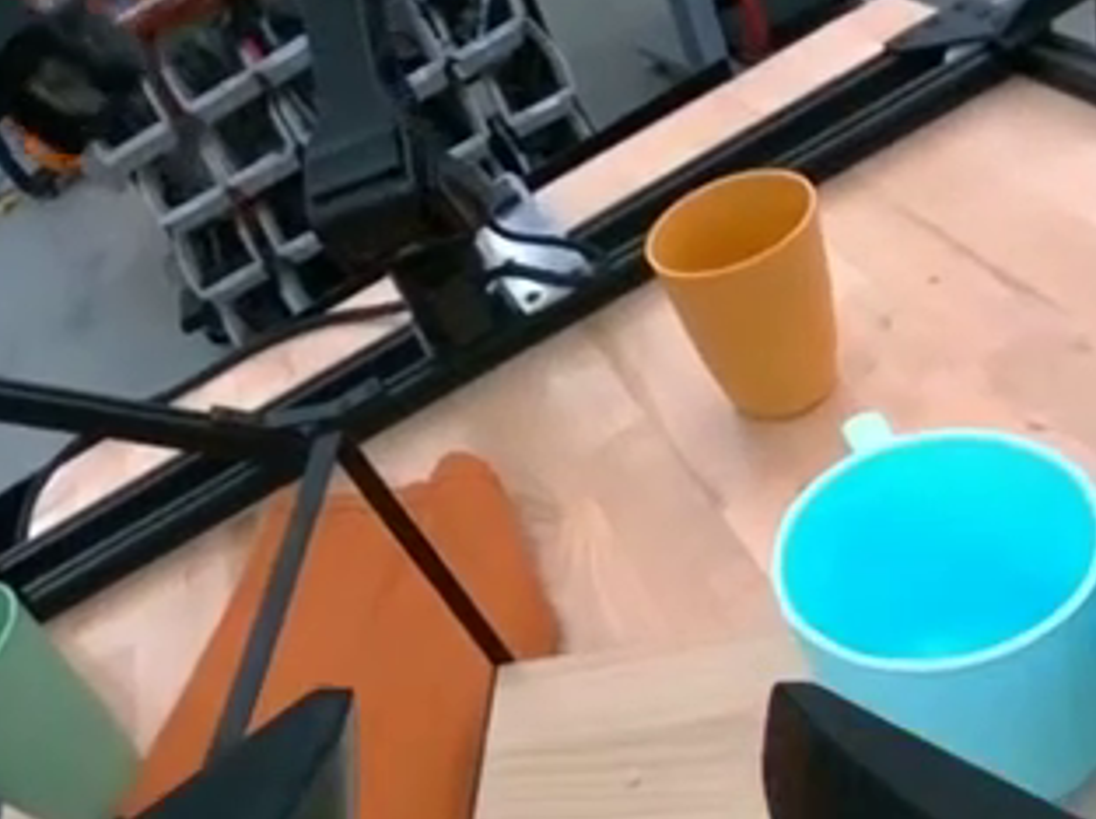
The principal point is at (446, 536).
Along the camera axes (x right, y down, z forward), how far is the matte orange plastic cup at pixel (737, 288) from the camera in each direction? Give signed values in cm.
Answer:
(12.8, -11.3, 50.6)
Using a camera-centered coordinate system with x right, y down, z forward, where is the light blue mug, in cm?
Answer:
(15.2, -0.1, 34.4)
